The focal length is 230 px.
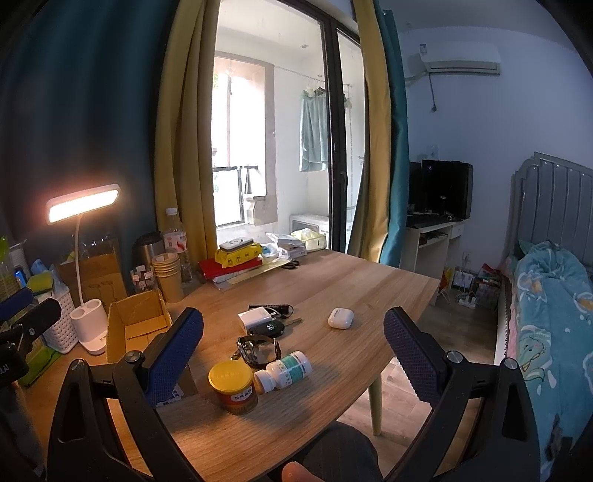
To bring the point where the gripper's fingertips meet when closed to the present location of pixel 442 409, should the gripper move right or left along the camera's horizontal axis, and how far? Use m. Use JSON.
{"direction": "right", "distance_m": 0.041}

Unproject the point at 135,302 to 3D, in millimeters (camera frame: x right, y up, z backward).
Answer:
(-346, -131, -405)

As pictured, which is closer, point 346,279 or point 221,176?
point 346,279

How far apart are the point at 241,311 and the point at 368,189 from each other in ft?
3.293

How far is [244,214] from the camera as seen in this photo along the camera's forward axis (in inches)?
99.45

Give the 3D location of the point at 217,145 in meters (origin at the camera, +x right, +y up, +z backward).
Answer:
(-0.784, 1.007, -2.153)

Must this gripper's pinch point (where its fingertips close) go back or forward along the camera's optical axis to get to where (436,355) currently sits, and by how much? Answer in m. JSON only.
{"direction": "back", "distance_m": 0.064}

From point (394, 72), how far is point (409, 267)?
1.162 m

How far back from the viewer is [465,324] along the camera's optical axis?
1.262m

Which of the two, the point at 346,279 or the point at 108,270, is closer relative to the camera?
the point at 108,270

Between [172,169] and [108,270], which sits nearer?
[108,270]

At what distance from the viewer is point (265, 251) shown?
29.35 inches

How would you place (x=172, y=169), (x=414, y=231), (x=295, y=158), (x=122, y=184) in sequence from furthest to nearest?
(x=295, y=158) → (x=414, y=231) → (x=172, y=169) → (x=122, y=184)

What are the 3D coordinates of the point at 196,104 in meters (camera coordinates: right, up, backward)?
(-0.271, 0.387, -0.516)

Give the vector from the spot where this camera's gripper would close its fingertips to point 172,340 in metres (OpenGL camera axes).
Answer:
(-0.049, -0.003, 0.052)

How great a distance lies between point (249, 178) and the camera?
247.4cm

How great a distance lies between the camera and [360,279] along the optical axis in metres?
0.596

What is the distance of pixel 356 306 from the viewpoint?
0.478 m

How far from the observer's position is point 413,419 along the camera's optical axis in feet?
2.190

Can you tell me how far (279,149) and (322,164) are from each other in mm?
754

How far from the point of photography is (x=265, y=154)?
240.4 cm

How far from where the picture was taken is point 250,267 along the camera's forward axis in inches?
26.29

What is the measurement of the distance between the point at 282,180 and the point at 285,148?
38.5 centimetres

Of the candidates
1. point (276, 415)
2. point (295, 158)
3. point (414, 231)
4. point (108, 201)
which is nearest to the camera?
point (276, 415)

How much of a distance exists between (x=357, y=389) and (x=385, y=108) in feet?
4.147

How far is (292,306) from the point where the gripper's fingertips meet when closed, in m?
0.385

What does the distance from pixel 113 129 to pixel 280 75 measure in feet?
7.732
